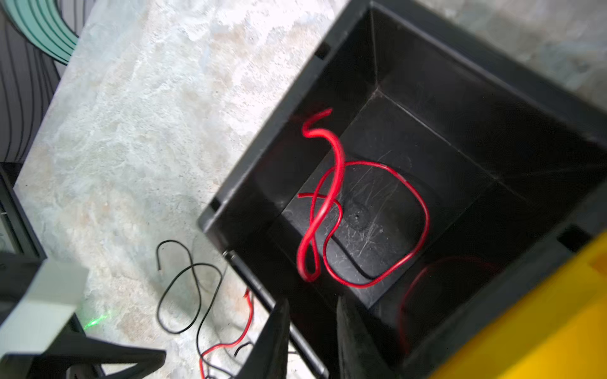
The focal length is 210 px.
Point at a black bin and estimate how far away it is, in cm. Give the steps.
Pixel: (496, 144)
Opposite edges: (297, 347), (501, 55)
Span in pixels = √((501 - 297)² + (347 - 55)²) = 356 px
True span ≈ 16.8 cm
Distance = focal length × true span / span in pixels = 210 × 16.8 / 356 = 9.9 cm
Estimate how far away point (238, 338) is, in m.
0.200
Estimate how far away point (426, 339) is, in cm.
8.1
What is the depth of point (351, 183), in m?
0.166
